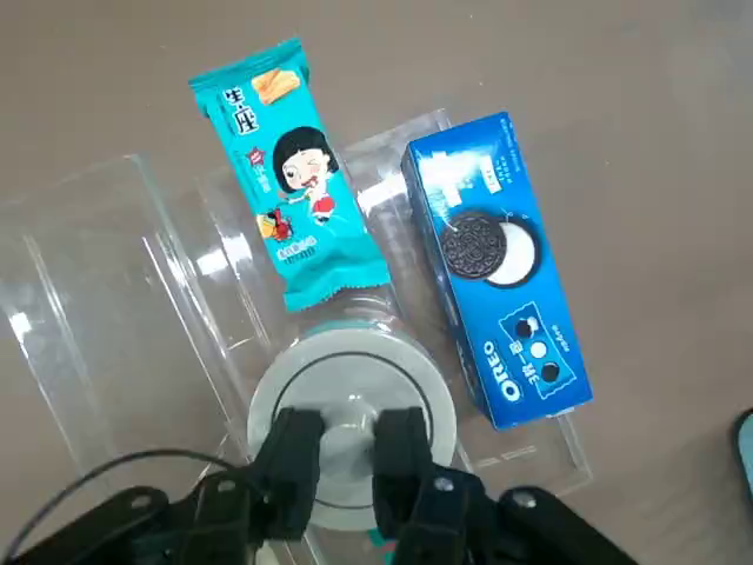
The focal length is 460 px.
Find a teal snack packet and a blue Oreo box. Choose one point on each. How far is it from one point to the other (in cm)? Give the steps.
Teal snack packet: pixel (257, 100), depth ≈ 21.1 cm
Blue Oreo box: pixel (479, 223), depth ≈ 26.0 cm
Offset in the image plane ≈ 12.5 cm
Depth offset = 26.0 - 21.1 = 4.9 cm
Total distance = √(offset in the image plane² + depth offset²) = √(12.5² + 4.9²) = 13.4 cm
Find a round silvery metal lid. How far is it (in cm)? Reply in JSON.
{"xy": [348, 373], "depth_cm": 16.5}
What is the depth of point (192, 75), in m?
0.328
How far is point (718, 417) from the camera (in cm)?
36.1
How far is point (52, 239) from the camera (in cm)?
32.6
